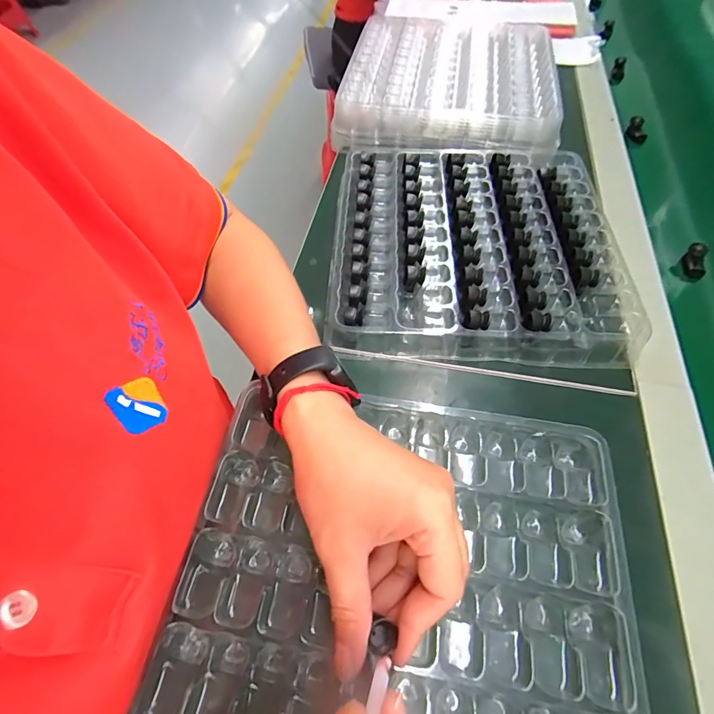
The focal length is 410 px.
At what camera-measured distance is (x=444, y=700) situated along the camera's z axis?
219 millimetres

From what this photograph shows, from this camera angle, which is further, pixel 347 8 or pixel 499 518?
pixel 347 8

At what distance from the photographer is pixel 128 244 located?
0.209m

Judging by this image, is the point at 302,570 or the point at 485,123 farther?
the point at 485,123

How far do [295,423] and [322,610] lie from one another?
0.113 m

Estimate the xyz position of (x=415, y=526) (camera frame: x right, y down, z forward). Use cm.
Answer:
(2.6, 7.7, 18.4)

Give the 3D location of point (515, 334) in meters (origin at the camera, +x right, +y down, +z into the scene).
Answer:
(0.124, -0.017, 0.316)

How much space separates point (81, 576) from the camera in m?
0.159

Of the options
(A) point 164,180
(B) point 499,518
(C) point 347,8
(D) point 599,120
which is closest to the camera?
(A) point 164,180

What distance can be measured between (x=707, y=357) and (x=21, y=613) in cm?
146.4

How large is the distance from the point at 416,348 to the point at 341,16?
3.717 ft

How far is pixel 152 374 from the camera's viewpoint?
0.641 ft

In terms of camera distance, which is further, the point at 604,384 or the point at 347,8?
the point at 347,8

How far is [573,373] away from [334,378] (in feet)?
0.682

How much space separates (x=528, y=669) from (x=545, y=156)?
18.56 inches

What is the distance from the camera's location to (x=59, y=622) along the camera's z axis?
0.150 meters

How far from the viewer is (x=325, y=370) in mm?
235

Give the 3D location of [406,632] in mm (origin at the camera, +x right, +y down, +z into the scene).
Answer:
(23, 129, 190)

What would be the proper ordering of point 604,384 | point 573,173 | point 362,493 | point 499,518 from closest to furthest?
point 362,493 → point 499,518 → point 604,384 → point 573,173

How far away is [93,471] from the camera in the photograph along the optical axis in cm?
16.4

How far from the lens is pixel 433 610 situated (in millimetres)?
188

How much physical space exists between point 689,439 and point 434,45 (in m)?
0.559

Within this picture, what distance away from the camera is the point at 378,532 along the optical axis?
190 mm
